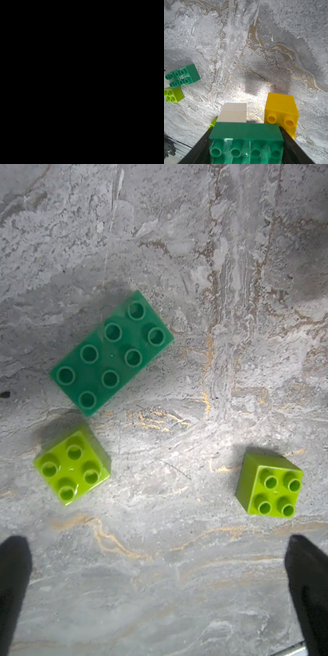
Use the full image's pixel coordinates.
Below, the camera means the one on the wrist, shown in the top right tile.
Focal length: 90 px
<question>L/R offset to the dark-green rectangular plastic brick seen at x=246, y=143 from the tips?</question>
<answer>0.1 cm to the left</answer>
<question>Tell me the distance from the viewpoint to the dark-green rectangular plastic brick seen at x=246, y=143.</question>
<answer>approx. 7.2 cm</answer>
